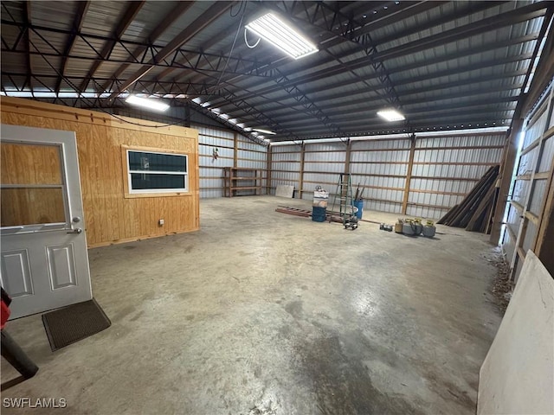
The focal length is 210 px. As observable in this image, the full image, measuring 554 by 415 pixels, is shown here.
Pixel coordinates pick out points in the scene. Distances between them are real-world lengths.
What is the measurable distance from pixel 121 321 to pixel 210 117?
1334cm

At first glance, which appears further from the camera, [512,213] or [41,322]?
[512,213]

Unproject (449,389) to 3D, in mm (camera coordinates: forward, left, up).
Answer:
(1735, -1395, -1472)

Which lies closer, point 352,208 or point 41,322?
point 41,322

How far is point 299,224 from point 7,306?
655 centimetres

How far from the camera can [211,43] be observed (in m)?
5.62

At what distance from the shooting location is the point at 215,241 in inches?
206

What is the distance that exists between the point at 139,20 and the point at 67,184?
161 inches

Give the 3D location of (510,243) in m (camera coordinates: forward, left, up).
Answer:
(4.48, -4.86, -0.75)

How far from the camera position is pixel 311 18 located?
4426 mm

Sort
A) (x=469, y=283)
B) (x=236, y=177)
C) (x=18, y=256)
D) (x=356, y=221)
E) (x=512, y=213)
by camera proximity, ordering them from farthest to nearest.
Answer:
(x=236, y=177)
(x=356, y=221)
(x=512, y=213)
(x=469, y=283)
(x=18, y=256)

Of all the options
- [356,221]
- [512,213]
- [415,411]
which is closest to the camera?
[415,411]

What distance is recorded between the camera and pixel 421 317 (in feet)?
8.70

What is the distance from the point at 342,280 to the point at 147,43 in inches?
275

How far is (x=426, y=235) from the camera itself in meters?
6.41

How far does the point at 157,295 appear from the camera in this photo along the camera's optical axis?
289cm

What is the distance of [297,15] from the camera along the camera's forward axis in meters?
4.45

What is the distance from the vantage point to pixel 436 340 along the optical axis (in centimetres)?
228

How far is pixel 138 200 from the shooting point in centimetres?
486

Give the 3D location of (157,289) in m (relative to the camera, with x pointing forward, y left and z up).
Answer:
(3.04, 1.68, -1.16)

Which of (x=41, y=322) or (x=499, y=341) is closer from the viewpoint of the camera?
(x=499, y=341)

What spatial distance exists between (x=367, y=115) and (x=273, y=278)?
28.8ft

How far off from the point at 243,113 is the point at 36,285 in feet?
37.6
